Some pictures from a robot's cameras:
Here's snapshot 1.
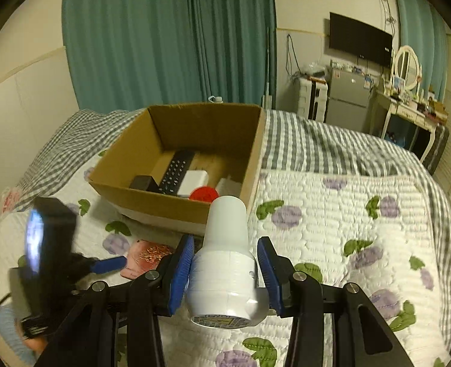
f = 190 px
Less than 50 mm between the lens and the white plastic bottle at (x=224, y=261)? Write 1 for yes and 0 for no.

0

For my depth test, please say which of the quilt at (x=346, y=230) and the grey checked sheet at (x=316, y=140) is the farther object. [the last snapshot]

The grey checked sheet

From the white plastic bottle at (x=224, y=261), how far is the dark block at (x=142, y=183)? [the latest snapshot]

246 mm

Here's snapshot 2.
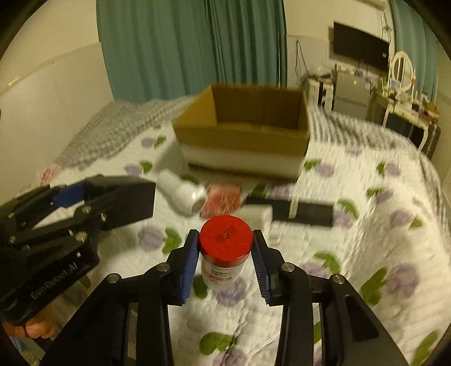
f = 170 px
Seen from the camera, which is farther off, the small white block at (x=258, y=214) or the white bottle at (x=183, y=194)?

The white bottle

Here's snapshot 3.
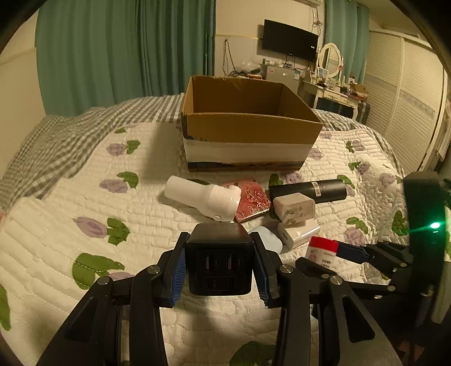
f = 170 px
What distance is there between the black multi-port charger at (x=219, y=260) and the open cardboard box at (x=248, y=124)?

182 mm

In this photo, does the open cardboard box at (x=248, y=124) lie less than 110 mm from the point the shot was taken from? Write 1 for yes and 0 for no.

0

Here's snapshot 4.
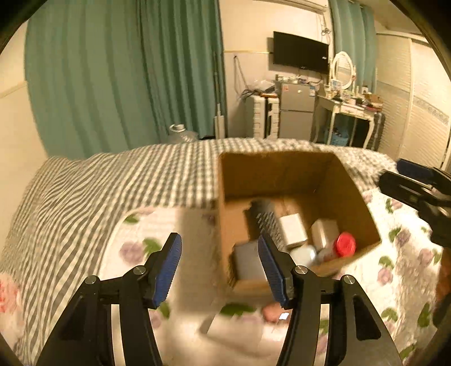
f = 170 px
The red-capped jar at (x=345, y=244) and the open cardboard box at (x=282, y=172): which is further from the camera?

The open cardboard box

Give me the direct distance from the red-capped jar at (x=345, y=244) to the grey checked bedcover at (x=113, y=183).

478 mm

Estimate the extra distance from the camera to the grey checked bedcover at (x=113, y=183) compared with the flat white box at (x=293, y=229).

99 mm

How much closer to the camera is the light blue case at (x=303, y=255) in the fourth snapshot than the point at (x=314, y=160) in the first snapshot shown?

102 mm

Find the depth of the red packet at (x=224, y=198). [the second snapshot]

298 mm

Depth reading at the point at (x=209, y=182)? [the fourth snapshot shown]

363 mm

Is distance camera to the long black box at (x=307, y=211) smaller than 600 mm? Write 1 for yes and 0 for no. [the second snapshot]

1

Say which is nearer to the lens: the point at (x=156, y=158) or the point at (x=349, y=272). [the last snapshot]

The point at (x=349, y=272)

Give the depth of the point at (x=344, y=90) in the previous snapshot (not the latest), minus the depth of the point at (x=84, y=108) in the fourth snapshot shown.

731 mm

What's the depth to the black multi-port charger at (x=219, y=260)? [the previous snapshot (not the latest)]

95 mm

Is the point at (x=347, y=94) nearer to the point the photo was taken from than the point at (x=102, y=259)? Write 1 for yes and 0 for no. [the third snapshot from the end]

0

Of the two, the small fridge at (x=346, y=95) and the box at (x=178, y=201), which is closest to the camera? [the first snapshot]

The box

